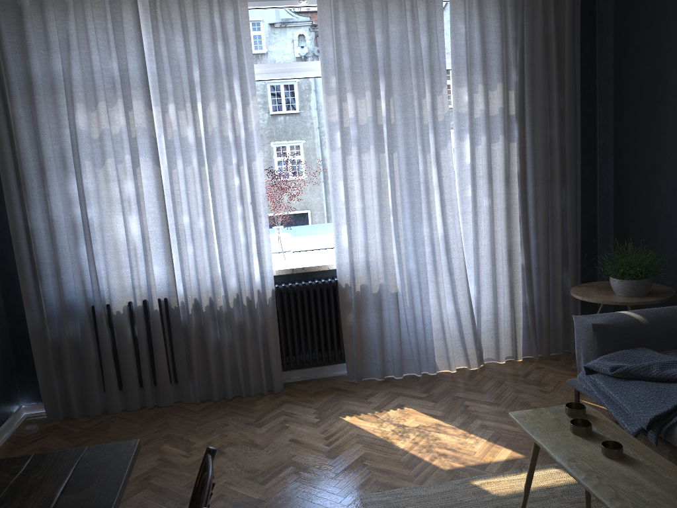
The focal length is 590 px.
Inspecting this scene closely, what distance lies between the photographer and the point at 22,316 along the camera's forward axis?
392 cm

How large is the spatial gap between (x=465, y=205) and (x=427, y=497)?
2105 mm

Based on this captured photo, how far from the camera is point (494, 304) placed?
14.0ft

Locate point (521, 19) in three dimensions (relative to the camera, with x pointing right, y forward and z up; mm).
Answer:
(1232, 3937, 1637)

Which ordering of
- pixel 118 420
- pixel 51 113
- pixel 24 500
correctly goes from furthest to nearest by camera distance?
pixel 118 420
pixel 51 113
pixel 24 500

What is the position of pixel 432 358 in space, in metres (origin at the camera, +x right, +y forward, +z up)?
(0.66, 4.17, -0.68)

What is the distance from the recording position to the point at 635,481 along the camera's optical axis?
171cm

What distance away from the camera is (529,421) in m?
2.15

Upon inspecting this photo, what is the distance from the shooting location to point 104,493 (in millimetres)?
1541

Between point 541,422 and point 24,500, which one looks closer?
point 24,500

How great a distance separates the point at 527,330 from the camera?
4342mm

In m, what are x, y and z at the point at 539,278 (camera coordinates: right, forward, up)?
(1.48, 4.30, -0.11)

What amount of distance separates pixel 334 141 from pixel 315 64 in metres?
0.67

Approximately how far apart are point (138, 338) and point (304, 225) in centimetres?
140

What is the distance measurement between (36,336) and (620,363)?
11.4ft

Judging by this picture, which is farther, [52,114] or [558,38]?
[558,38]

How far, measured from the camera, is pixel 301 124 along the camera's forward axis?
4.23 m

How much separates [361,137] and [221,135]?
3.01 ft

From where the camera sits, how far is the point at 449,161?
13.2 feet

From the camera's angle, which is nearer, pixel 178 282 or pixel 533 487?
pixel 533 487

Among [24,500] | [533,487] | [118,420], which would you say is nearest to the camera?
[24,500]

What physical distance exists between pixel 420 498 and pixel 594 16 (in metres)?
3.57

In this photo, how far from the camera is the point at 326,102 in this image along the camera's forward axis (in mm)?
3854
